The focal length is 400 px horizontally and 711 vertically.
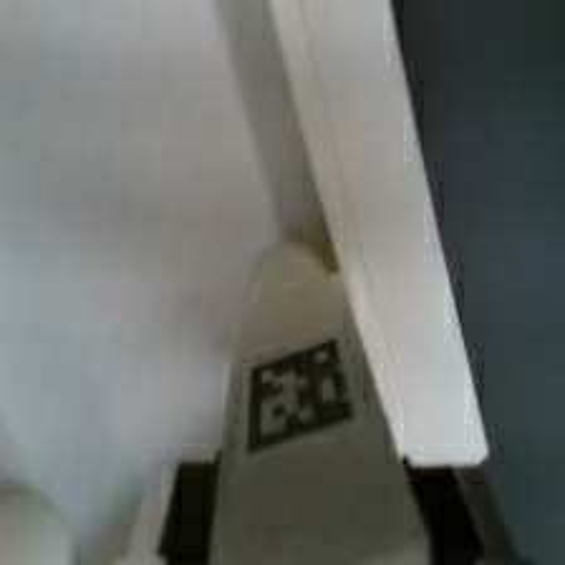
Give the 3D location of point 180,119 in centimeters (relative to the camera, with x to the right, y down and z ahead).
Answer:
(-3.4, -2.8, 12.7)

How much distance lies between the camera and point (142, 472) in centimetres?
14.9

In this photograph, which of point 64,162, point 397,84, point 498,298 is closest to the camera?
point 397,84

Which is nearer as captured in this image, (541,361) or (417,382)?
(417,382)

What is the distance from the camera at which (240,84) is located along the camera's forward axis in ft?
0.413

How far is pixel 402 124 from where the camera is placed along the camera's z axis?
10.6 centimetres

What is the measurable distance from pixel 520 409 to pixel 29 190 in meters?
0.182

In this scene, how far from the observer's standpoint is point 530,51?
0.437ft

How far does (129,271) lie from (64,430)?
0.141 feet

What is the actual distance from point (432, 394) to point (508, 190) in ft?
0.178

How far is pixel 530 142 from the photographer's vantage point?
13.9 centimetres

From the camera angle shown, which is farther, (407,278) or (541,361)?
(541,361)

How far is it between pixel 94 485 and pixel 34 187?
64 millimetres

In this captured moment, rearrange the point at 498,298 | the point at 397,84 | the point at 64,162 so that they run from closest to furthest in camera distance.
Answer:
1. the point at 397,84
2. the point at 64,162
3. the point at 498,298

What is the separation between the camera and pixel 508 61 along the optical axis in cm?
13.3

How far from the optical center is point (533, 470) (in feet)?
0.530

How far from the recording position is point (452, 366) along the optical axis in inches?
4.72

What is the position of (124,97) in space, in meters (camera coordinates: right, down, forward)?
(-0.051, -0.032, 0.125)

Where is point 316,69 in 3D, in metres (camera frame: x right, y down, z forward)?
(0.008, -0.030, 0.103)

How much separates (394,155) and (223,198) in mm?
56

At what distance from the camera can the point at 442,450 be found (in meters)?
0.125

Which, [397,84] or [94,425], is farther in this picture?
[94,425]

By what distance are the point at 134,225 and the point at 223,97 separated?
0.038 m
